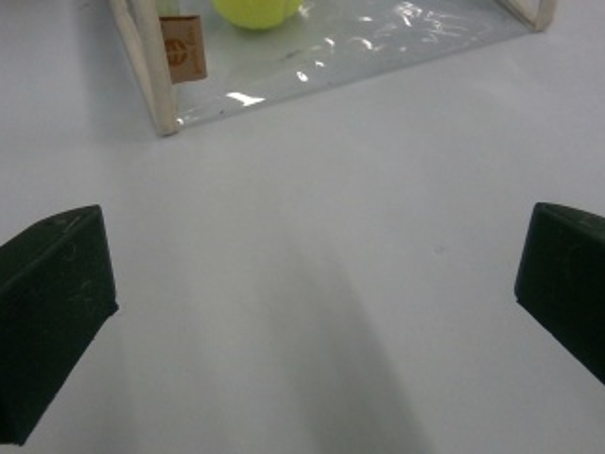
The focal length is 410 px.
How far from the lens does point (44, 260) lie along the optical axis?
0.065 meters

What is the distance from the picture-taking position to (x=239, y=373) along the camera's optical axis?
0.492ft

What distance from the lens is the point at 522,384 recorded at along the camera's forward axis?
0.151 m

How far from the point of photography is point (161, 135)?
0.210 m

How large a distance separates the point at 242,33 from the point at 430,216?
0.563 feet

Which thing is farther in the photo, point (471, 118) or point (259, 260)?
point (471, 118)

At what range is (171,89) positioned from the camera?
0.191 m

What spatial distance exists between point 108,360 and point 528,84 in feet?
0.840

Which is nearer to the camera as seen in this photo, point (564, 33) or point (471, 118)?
point (471, 118)

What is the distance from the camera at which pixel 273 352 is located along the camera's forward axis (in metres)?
0.154

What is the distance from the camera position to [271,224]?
184 mm

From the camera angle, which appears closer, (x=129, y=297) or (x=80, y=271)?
(x=80, y=271)

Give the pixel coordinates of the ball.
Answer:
(256,8)

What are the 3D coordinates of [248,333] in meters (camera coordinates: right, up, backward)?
(-0.021, -0.041, -0.158)

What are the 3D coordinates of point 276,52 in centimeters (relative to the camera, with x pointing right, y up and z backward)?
(-1.6, 10.8, -25.2)

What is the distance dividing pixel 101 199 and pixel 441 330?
0.160 metres

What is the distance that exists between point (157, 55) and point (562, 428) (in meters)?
0.211

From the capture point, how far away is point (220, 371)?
0.492 feet
